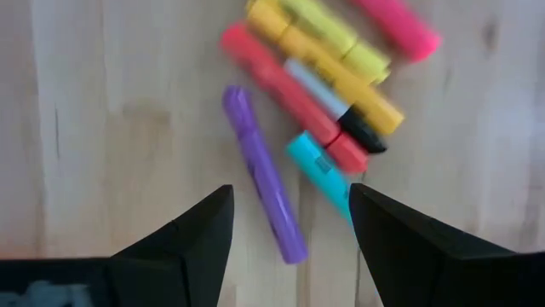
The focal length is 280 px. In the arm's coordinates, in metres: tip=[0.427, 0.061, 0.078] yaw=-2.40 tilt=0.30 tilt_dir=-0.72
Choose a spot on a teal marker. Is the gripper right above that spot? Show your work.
Teal marker: at (319, 174)
Going straight down, the gripper lands at: (290, 172)
Error right in the image ≈ 0.018 m
Error up in the image ≈ 0.001 m
Image right, in the arm's axes = (cos(yaw), sin(yaw)) = (cos(-2.40), sin(-2.40)) = (-0.737, -0.675)
Image up, in the arm's axes = (-sin(yaw), cos(yaw)) = (0.675, -0.737)
Move = error right × image right + error up × image up = 0.018 × (-0.737, -0.675) + 0.001 × (0.675, -0.737) = (-0.013, -0.013) m
Goal = tip + move = (0.427, 0.061) + (-0.013, -0.013) = (0.414, 0.048) m
Distance to move = √((-0.013)² + (-0.013)²) = 0.018 m
Lined up (within 0.02 m)? 0.018 < 0.02, so yes
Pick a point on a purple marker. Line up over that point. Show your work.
Purple marker: at (265, 170)
Going straight down, the gripper lands at: (290, 172)
Error right in the image ≈ -0.016 m
Error up in the image ≈ 0.002 m
Image right, in the arm's axes = (cos(yaw), sin(yaw)) = (cos(-2.40), sin(-2.40)) = (-0.737, -0.675)
Image up, in the arm's axes = (-sin(yaw), cos(yaw)) = (0.675, -0.737)
Move = error right × image right + error up × image up = -0.016 × (-0.737, -0.675) + 0.002 × (0.675, -0.737) = (0.013, 0.009) m
Goal = tip + move = (0.427, 0.061) + (0.013, 0.009) = (0.440, 0.070) m
Distance to move = √(0.013² + 0.009²) = 0.016 m
Lined up already (within 0.02 m)? 0.016 < 0.02, so yes
